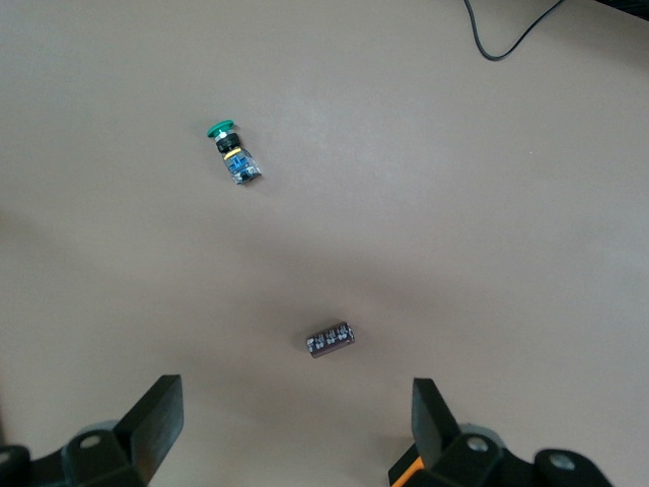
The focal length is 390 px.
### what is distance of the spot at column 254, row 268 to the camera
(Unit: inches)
21.6 inches

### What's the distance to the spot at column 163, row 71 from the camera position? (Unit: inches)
20.3 inches

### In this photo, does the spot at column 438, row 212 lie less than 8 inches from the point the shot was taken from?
no

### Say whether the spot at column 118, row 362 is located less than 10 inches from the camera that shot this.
no

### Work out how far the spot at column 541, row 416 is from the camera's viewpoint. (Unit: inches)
22.3 inches

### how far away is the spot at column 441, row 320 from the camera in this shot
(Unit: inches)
21.7 inches

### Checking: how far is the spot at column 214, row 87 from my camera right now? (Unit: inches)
20.3 inches

